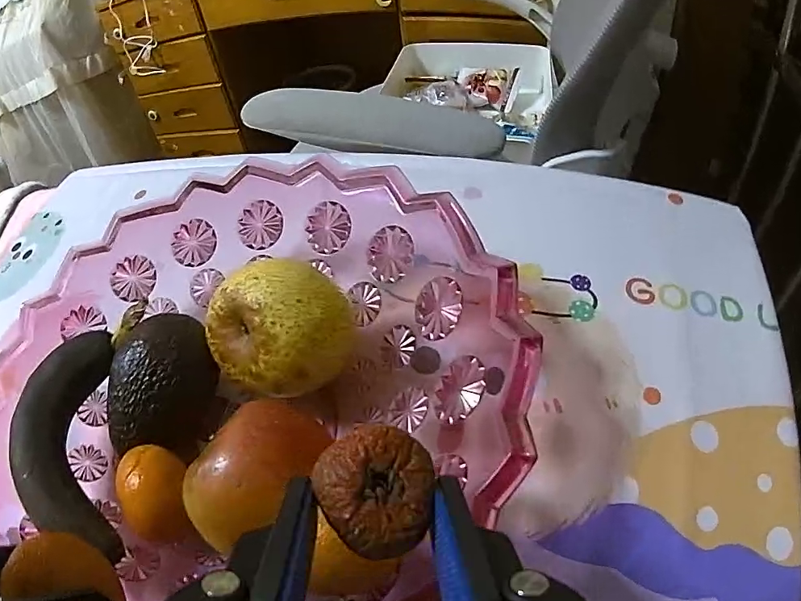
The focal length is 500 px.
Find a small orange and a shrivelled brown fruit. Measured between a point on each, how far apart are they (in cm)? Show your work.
Small orange: at (49, 565), depth ≈ 12.1 cm
Shrivelled brown fruit: at (372, 481), depth ≈ 11.1 cm
Gap in the image plane ≈ 10.7 cm
Depth gap = 12.1 - 11.1 = 1.0 cm
Distance = √(gap in the image plane² + depth gap²) = √(10.7² + 1.0²) = 10.7 cm
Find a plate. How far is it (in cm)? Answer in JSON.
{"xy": [444, 364], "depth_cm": 21.5}
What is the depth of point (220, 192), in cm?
27.3
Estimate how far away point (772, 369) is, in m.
0.221
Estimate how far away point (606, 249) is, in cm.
28.5
